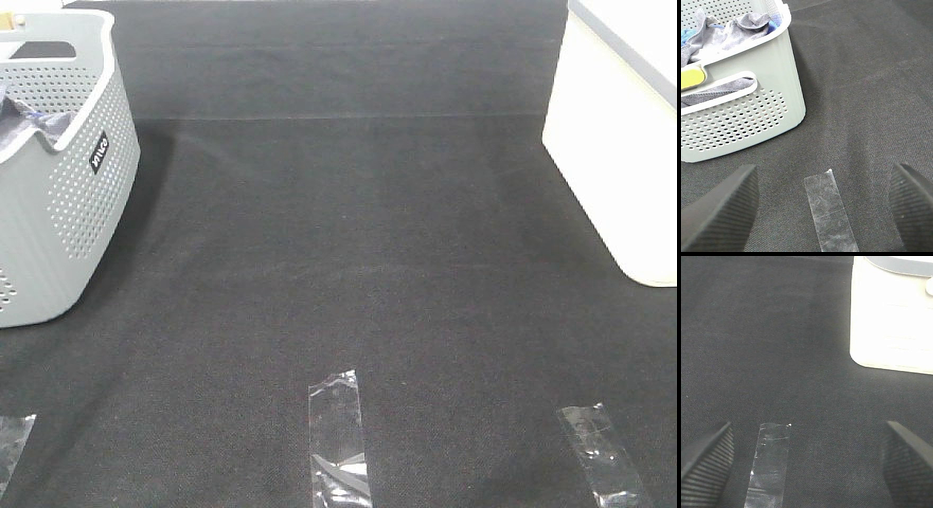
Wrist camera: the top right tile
(1) Project the fingertip-to-grey perforated basket at [735, 118] vector onto the approach axis: how long is it?
Solution: About 9.8 inches.
(2) how far left-right is the grey perforated basket at [735, 118] relative to the hand
Solution: About 4.9 inches to the left.
